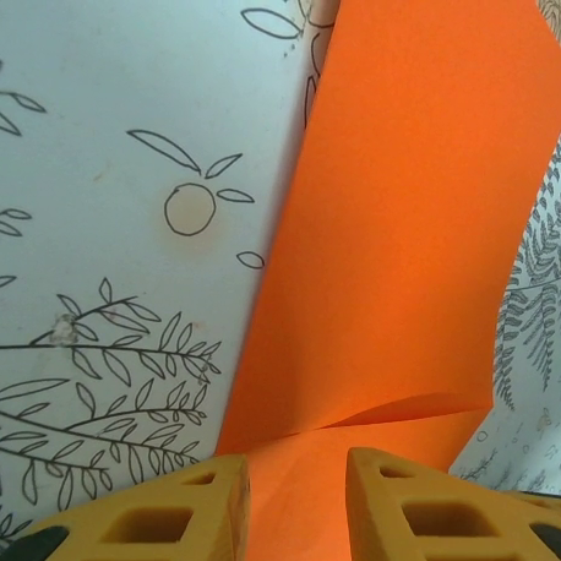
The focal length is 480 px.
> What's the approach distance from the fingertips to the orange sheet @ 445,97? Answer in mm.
42 millimeters along the approach axis.
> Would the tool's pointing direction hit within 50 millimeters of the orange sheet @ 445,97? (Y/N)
N.
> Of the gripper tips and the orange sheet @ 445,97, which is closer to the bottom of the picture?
The gripper tips are nearer the bottom of the picture than the orange sheet @ 445,97.
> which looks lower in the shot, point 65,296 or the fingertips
In the shot, the fingertips appear lower than point 65,296.
